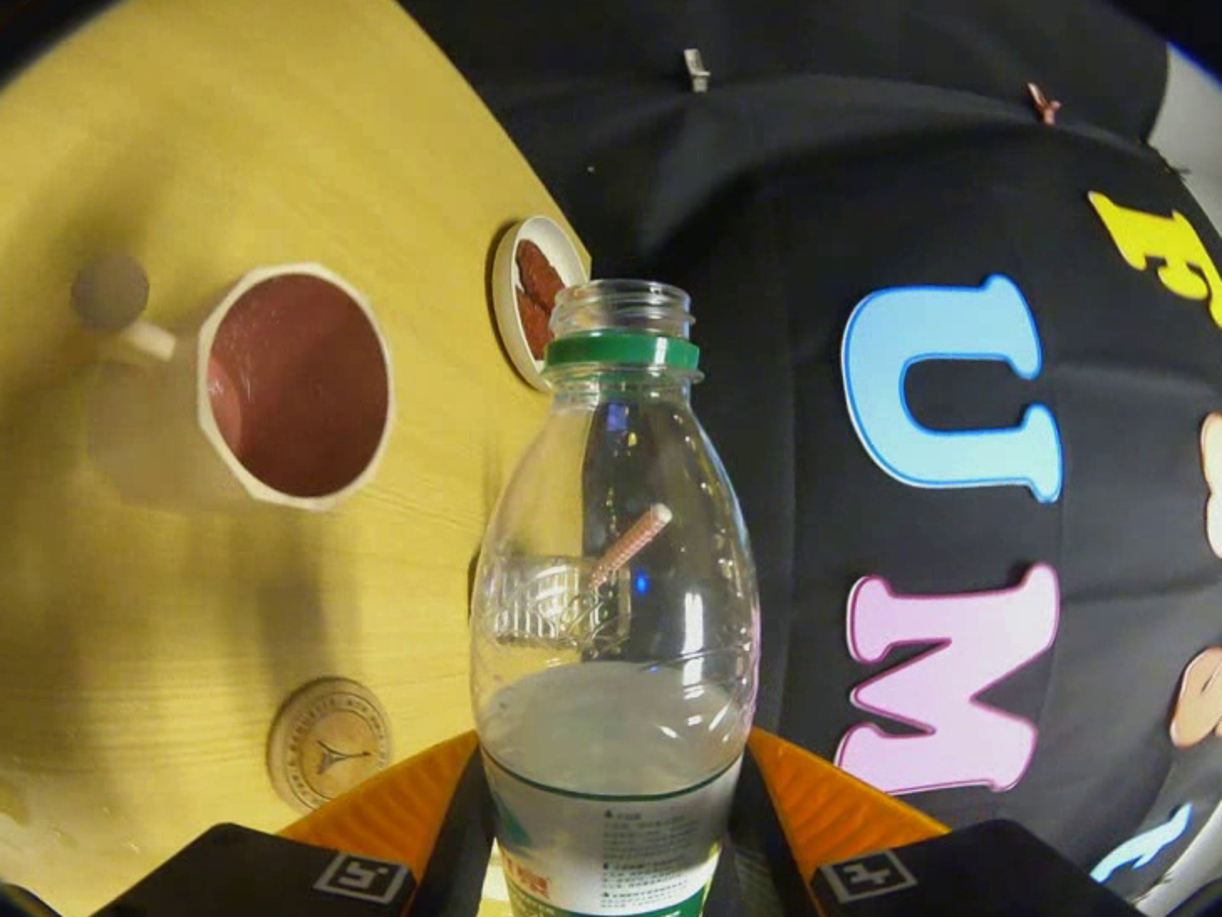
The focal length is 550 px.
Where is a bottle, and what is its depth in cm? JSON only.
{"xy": [614, 636], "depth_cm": 9.5}
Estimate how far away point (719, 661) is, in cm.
9.9
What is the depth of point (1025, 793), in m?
0.479
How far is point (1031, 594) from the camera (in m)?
0.517
